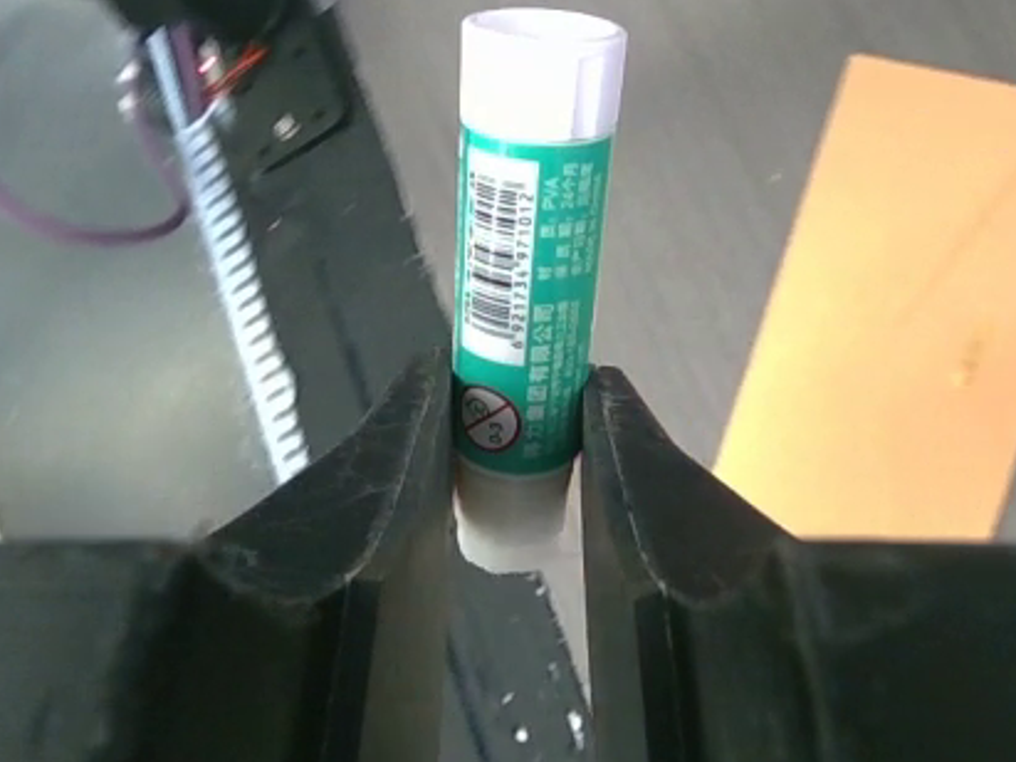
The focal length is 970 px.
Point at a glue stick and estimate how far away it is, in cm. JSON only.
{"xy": [542, 70], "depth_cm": 11.0}
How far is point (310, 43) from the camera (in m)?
0.533
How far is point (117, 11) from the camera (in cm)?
46.8
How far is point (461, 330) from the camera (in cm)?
12.8
